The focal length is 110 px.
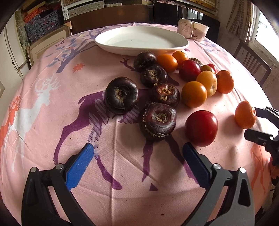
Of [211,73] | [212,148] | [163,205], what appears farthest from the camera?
[211,73]

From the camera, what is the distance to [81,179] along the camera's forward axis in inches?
3.51

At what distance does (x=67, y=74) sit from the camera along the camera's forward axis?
0.19 meters

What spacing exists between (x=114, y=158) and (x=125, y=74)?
0.14 m

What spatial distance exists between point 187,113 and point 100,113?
0.12m

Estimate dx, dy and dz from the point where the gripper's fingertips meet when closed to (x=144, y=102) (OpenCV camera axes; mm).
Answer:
(10, -51, 16)

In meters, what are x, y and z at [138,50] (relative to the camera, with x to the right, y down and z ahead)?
(0.002, -0.115, 0.169)

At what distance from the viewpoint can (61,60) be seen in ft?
0.76

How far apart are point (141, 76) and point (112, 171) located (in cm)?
13.5

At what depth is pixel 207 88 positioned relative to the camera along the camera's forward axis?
5.22 inches

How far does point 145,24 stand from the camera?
0.42 meters

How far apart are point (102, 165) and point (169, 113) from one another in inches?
3.63

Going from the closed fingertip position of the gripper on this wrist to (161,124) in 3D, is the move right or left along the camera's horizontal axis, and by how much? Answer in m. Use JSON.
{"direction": "right", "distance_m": 0.024}

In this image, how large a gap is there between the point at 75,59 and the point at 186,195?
0.35m

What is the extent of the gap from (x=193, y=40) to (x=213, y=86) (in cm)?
34.7

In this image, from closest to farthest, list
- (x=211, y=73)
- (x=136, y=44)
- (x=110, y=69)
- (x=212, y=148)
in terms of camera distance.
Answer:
(x=212, y=148) → (x=211, y=73) → (x=110, y=69) → (x=136, y=44)

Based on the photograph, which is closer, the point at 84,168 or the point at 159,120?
the point at 84,168

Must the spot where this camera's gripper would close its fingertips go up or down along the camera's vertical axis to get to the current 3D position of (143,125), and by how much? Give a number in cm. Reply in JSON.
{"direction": "up", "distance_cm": 2.3}

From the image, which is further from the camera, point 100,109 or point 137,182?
point 100,109

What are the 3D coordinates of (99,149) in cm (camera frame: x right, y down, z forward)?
(-4.3, 3.9, 11.1)

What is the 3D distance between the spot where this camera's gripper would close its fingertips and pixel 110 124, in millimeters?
40

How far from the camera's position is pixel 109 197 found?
8.1 cm

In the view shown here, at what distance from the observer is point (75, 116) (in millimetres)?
133

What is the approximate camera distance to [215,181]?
4.7 centimetres

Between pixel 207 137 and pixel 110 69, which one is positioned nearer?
pixel 207 137

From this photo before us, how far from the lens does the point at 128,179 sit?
92 millimetres

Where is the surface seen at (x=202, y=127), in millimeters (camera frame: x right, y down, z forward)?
(63, 13, 91)
